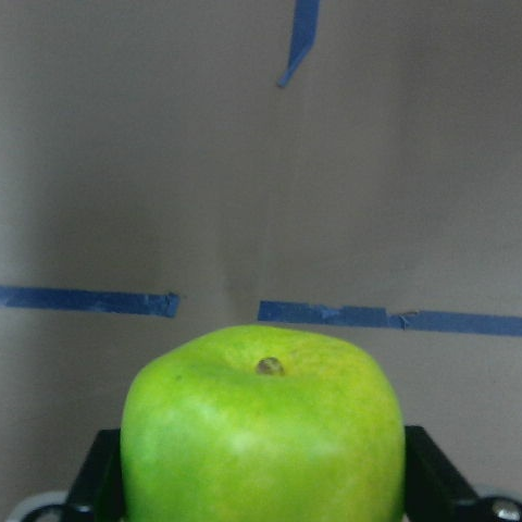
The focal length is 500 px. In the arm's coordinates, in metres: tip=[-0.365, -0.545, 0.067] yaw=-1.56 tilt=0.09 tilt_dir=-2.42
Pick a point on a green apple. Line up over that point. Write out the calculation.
Green apple: at (255, 423)
Going straight down, the gripper lands at: (257, 443)
Offset right in the picture ≈ -0.004 m
Offset up in the picture ≈ 0.020 m
Picture right, in the arm's axes = (cos(yaw), sin(yaw)) = (cos(-1.56), sin(-1.56)) = (0.011, -1.000)
Picture up, in the arm's axes = (-sin(yaw), cos(yaw)) = (1.000, 0.011)
Move = offset right · picture right + offset up · picture up = -0.004 · (0.011, -1.000) + 0.020 · (1.000, 0.011) = (0.020, 0.004) m
Goal = tip + move = (-0.365, -0.545) + (0.020, 0.004) = (-0.345, -0.541) m
Length of the move = √(0.020² + 0.004²) = 0.02040 m
Already lined up (within 0.02 m)? 0.02040 ≥ 0.02, so no
